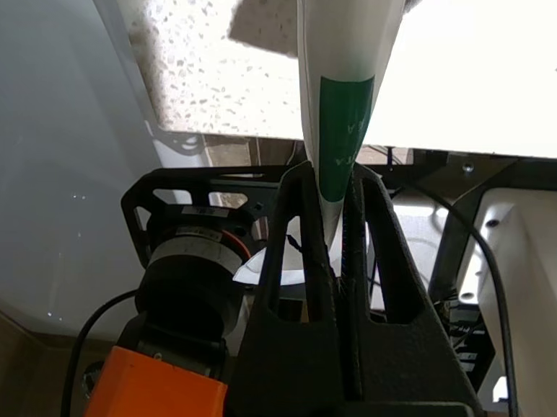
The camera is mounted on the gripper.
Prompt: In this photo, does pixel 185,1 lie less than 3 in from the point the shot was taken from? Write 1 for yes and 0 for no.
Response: 0

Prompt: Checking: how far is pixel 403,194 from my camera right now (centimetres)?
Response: 37.5 cm

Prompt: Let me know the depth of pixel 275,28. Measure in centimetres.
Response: 21.3 cm

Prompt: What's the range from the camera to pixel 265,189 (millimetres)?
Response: 389 mm

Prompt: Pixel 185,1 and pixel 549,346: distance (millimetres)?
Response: 299 mm

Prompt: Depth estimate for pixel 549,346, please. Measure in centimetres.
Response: 30.1 cm

